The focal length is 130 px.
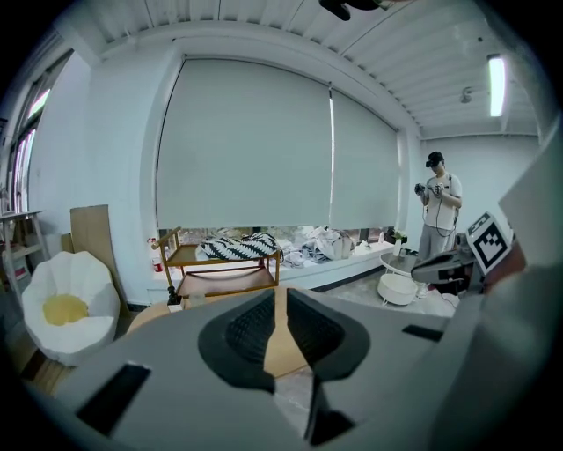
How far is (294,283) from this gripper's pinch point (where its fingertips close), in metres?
1.250

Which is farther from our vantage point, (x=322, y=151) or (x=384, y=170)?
(x=384, y=170)

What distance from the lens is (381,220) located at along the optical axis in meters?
1.880

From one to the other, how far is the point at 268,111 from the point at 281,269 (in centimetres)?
150.0

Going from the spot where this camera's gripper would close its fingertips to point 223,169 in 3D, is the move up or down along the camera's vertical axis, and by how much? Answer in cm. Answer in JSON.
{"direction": "up", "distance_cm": 53.2}

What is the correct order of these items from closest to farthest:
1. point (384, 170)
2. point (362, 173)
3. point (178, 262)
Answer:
point (178, 262) < point (362, 173) < point (384, 170)

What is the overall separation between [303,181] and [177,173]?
3.802ft

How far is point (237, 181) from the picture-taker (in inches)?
42.66

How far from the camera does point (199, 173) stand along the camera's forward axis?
0.963m

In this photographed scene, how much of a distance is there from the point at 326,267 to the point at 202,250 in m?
1.180

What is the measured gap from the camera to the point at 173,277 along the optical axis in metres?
0.835

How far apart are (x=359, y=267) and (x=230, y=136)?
207.1 cm

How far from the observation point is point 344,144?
1383 mm

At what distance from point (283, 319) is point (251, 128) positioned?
4.692 feet

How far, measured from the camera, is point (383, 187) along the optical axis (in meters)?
1.767

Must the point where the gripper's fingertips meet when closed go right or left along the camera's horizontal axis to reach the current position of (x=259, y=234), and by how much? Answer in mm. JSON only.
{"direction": "left", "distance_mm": 150}

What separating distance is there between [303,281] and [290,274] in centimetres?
18.5

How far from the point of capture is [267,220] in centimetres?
124.0

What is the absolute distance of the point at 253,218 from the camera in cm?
119.2

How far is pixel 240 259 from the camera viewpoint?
2.216ft

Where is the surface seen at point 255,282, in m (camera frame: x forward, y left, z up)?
(0.887, 0.178, -0.395)

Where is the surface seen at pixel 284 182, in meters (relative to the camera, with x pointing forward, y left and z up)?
(1.224, -0.035, 0.412)

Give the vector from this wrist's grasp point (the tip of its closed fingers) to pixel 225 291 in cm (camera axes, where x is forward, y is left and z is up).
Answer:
(62.9, 34.8, -34.6)

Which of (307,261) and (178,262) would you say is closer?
(178,262)

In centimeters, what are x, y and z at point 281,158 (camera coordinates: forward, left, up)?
(117.1, -1.0, 63.2)

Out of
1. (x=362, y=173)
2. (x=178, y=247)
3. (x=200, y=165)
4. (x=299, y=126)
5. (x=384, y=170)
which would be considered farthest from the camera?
(x=384, y=170)

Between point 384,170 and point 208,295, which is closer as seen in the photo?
point 208,295
